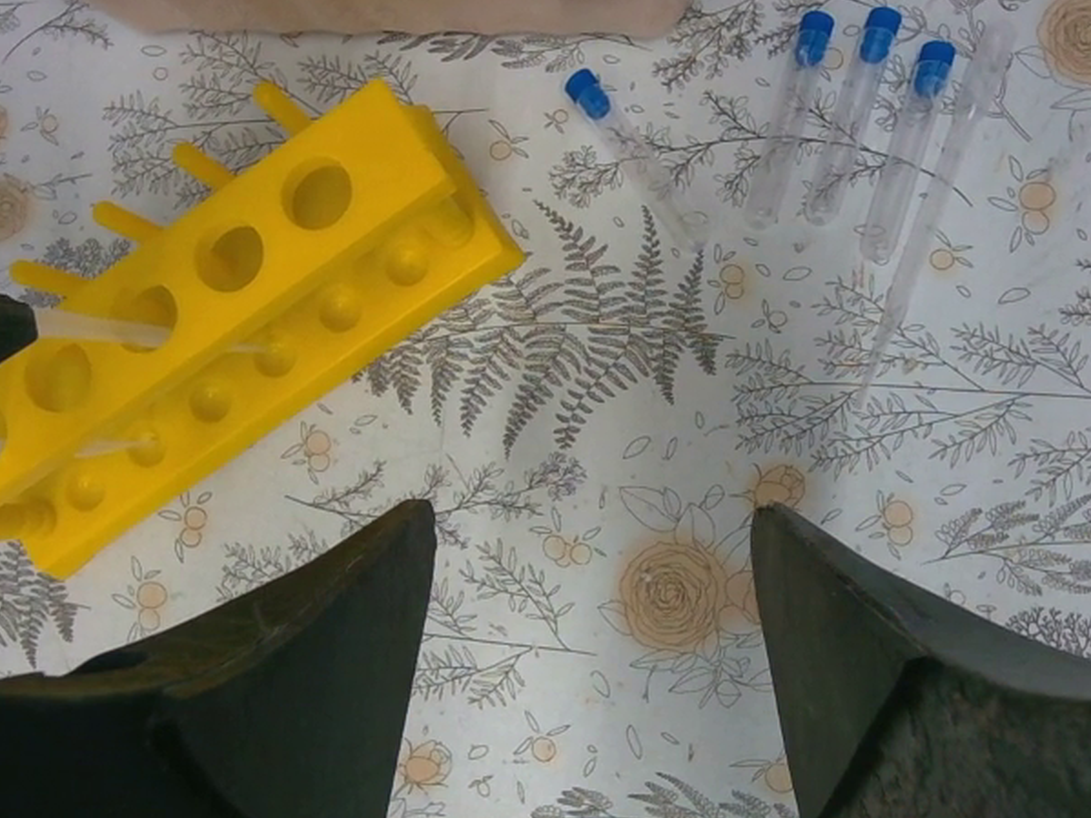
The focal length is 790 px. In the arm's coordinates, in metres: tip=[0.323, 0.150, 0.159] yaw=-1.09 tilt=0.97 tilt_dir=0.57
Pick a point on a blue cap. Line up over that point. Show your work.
Blue cap: pixel (880, 28)
Spot straight below the gripper: (646, 508)
Gap right in the picture ≈ 0.090 m
Gap up in the picture ≈ 0.180 m
Picture right, in the arm's axes = (cos(yaw), sin(yaw)) = (cos(-1.09), sin(-1.09)) = (0.462, -0.887)
Picture up, in the arm's axes = (-sin(yaw), cos(yaw)) = (0.887, 0.462)
Move = gap right · picture right + gap up · picture up = 0.090 · (0.462, -0.887) + 0.180 · (0.887, 0.462) = (0.201, 0.003) m
Goal = tip + move = (0.323, 0.150) + (0.201, 0.003) = (0.524, 0.153) m
Distance to move = √(0.201² + 0.003²) = 0.201 m
Already lined up (within 0.02 m)? 0.201 ≥ 0.02, so no
